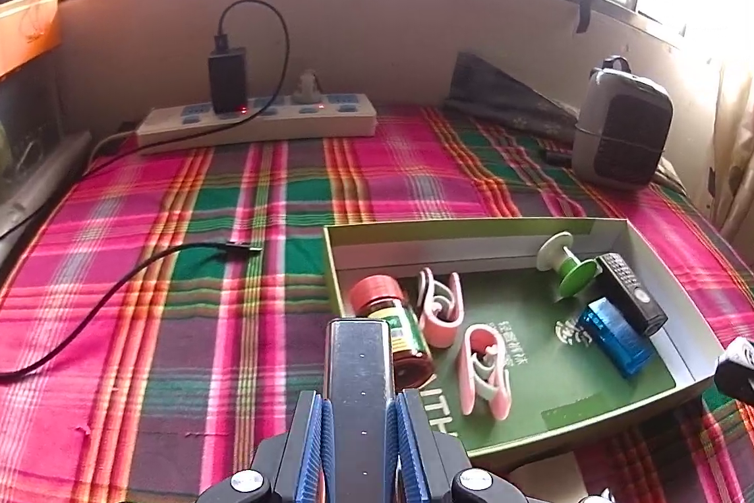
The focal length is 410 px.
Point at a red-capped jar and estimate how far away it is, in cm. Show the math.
Position in the image: (376, 297)
Endpoints: (365, 277), (421, 385)
Apparent span = √((421 - 365)² + (385 - 277)²) = 122 px
Physical span ≈ 6.2 cm
Distance from the camera = focal length × physical span / apparent span = 410 × 6.2 / 122 = 20.8 cm
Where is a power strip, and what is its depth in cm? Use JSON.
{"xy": [335, 115], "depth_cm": 38.8}
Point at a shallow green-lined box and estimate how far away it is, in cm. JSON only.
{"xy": [570, 395], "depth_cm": 19.8}
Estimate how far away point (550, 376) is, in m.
0.21
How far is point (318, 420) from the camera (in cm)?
10.8
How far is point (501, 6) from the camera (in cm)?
39.9
